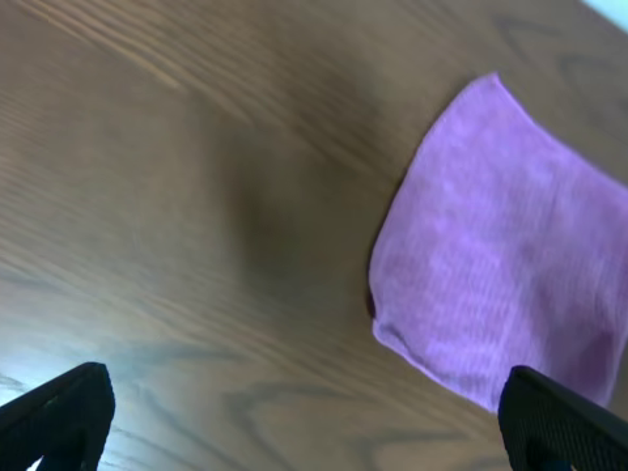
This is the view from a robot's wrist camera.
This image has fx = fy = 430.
Which sits in front relative to the camera, point (x=475, y=223) or point (x=29, y=73)?
=> point (x=29, y=73)
Which is closer: point (x=509, y=127), point (x=118, y=51)?
=> point (x=118, y=51)
What is the distance between the camera and point (x=9, y=300) in cm? A rough figure will do.
=> 29
At what distance from the camera does point (x=198, y=181) appear in cm? A rough figure will do.
=> 34
Find the distance between point (x=209, y=330) and the camera. I need it in cm. A rough figure will do.
=> 33
